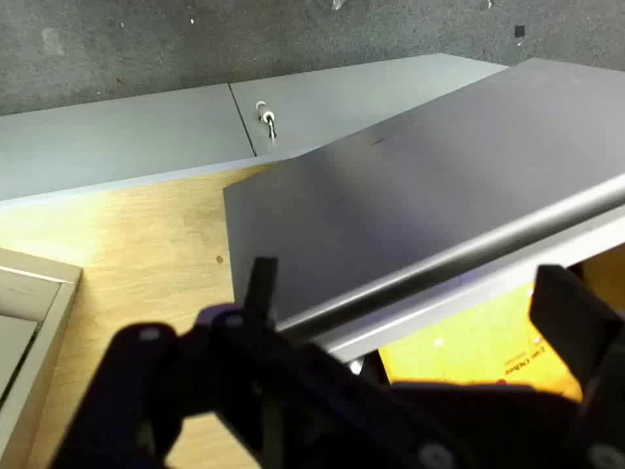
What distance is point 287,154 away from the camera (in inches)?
23.15

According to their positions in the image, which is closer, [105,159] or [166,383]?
[166,383]

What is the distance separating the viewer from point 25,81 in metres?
1.256

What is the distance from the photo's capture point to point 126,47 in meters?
1.279

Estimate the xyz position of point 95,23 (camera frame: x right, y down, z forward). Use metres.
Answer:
(-0.567, -0.552, 1.240)

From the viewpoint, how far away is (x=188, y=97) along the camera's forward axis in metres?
1.167

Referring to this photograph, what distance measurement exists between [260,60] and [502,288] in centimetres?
125.8

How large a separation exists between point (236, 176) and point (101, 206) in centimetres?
15.7

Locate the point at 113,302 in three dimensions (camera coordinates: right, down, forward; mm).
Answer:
(-249, 85, 595)

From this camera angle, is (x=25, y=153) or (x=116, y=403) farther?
(x=25, y=153)

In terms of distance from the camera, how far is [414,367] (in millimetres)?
532

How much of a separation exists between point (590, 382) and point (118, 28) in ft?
4.653

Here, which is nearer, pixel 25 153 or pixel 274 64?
pixel 25 153

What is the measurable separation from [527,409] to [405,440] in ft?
0.110

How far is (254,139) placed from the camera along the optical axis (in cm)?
71.0

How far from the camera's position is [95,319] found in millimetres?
598

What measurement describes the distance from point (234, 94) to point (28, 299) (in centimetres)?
77.6

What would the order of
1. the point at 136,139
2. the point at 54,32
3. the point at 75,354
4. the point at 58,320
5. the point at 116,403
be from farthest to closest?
the point at 54,32, the point at 136,139, the point at 75,354, the point at 58,320, the point at 116,403

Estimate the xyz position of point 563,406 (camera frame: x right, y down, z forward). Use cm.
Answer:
(4.9, 3.3, 9.4)

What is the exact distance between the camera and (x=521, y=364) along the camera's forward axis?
586 millimetres

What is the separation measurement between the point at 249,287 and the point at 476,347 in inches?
18.56

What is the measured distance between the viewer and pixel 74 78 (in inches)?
50.38

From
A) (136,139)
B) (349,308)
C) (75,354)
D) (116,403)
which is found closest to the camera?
(116,403)
